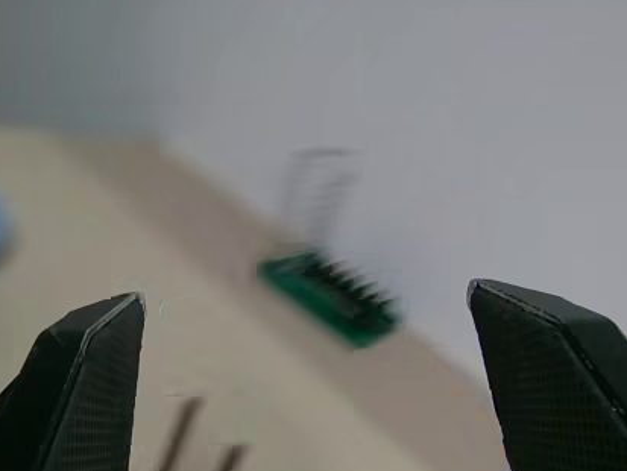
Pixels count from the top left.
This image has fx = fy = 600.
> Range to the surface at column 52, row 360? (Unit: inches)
2.7 in
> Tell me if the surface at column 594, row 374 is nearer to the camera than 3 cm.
nope
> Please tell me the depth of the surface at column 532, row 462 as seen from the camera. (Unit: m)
0.083 m
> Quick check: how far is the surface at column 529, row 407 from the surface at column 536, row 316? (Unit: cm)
1.3 cm
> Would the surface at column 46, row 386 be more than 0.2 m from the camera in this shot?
nope
